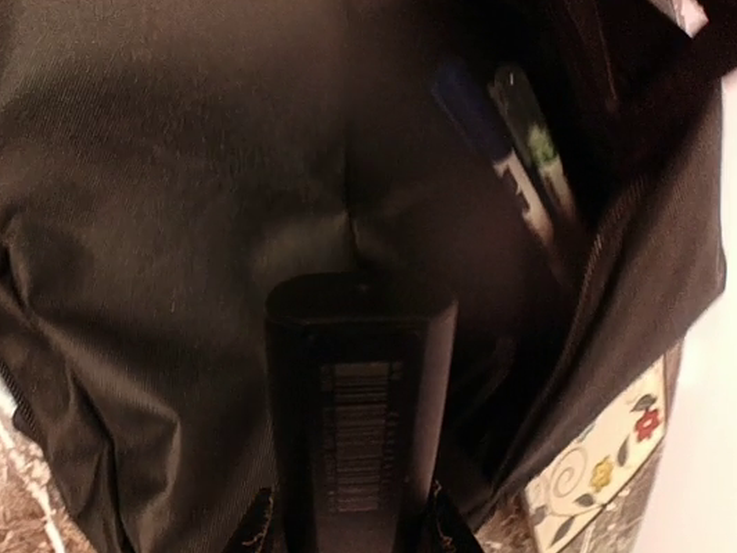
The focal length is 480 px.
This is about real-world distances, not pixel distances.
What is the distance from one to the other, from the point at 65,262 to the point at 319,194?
0.08m

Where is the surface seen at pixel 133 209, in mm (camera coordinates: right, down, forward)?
(-63, -18, 117)

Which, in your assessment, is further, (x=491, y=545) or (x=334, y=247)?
(x=491, y=545)

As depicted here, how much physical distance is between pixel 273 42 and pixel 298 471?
103mm

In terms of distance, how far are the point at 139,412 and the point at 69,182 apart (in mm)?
65

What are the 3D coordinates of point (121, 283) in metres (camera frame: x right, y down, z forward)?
(-0.068, 0.002, 0.119)

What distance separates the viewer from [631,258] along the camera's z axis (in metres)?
0.10

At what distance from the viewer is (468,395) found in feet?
0.59

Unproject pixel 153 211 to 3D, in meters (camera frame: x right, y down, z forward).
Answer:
(-0.059, -0.018, 0.120)

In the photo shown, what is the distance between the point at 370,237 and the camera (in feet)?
0.50

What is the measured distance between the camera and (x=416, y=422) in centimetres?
7.2

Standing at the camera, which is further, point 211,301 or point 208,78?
point 211,301

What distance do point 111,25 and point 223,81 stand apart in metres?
0.03

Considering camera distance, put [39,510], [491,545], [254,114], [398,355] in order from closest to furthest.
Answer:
1. [398,355]
2. [254,114]
3. [39,510]
4. [491,545]

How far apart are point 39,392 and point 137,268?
4.9 cm

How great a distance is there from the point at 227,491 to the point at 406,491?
2.74 inches

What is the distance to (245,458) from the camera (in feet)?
0.43

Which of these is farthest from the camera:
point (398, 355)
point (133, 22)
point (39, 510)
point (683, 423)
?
point (683, 423)

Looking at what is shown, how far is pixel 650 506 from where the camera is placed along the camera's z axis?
1.625 feet

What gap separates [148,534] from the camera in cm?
10.7

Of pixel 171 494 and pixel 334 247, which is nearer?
pixel 171 494

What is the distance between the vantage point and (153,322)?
0.405 feet

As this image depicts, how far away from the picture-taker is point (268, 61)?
11.6 cm
